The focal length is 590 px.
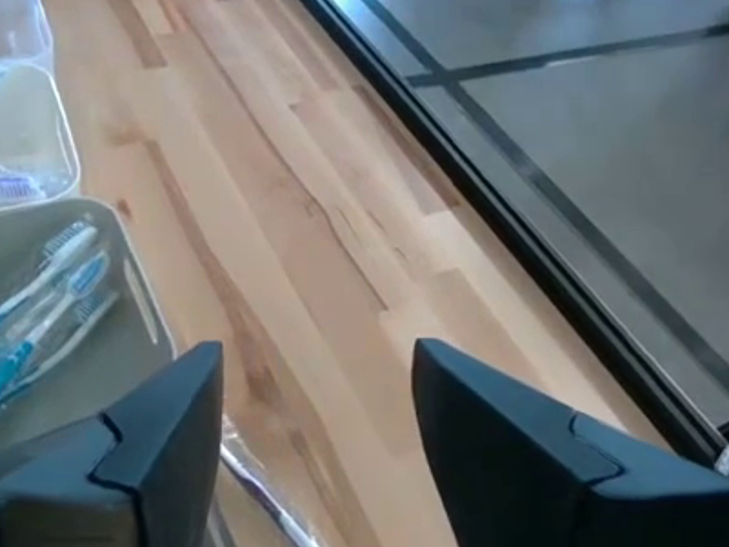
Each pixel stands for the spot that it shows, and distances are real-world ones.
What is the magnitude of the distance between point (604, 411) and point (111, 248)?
0.340 meters

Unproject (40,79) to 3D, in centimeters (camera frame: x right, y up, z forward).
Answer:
(-22.3, 13.5, 38.0)

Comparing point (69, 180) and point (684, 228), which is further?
point (684, 228)

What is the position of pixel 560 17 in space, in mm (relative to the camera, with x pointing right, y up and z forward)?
(829, 1101, 2680)

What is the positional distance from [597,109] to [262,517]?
2287 millimetres

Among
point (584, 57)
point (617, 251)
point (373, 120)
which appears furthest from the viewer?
point (584, 57)

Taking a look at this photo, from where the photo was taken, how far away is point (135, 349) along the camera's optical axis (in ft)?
1.137

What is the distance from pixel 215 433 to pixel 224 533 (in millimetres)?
258

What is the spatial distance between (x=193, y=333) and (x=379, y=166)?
9.17 inches

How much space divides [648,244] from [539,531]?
201.8 centimetres

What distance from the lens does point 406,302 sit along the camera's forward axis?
17.49 inches

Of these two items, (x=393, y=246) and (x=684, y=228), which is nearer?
(x=393, y=246)

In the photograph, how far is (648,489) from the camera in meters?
0.063

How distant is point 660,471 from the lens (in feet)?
0.225

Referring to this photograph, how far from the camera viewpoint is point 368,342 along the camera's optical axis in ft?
1.360

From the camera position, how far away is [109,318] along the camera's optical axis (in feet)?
1.136

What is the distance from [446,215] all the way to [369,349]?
154 millimetres

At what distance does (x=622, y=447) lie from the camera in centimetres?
7.3

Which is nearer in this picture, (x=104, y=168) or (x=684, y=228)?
(x=104, y=168)

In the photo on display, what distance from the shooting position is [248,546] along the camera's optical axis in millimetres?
315

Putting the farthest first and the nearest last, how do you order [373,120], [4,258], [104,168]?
[373,120], [104,168], [4,258]

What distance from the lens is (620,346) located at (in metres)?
0.449

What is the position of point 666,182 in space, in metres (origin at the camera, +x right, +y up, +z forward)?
(0.984, 0.302, 2.123)
